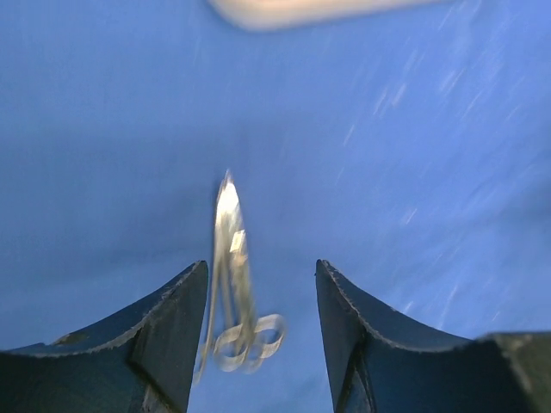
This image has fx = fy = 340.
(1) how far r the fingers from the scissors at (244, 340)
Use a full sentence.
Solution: The distance from the fingertips to the scissors at (244, 340) is 11.7 centimetres.
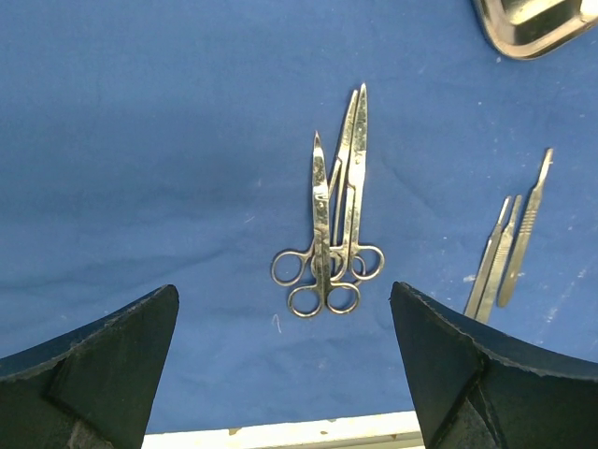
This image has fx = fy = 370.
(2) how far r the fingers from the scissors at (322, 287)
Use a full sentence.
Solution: The distance from the fingertips to the scissors at (322, 287) is 12.3 centimetres.
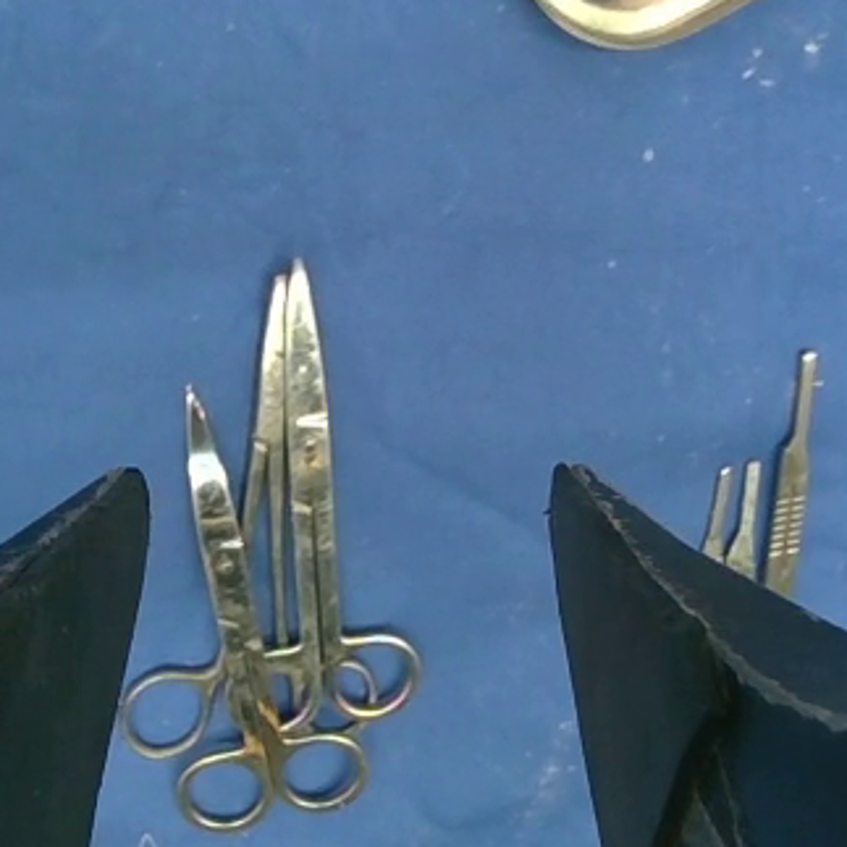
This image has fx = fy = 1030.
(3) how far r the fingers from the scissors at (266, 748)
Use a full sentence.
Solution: The distance from the fingertips to the scissors at (266, 748) is 17.0 centimetres.
